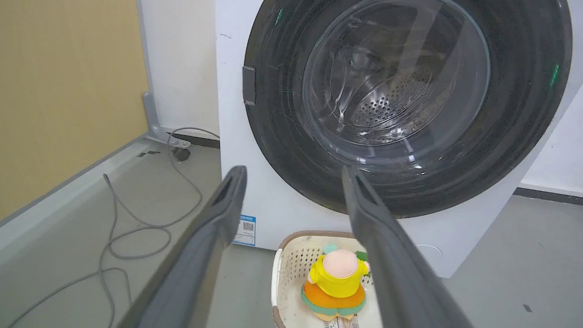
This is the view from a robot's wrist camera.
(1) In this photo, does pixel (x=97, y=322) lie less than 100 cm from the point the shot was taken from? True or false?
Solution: True
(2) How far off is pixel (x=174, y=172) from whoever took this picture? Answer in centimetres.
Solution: About 97.4 cm from the camera.
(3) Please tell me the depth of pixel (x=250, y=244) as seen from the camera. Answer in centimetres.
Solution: Its depth is about 66.2 cm.
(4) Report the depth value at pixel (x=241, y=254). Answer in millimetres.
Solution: 680 mm or so.
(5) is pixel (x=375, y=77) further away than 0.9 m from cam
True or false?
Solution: False
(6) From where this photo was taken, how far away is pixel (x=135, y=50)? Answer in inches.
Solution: 35.5 in, roughly.
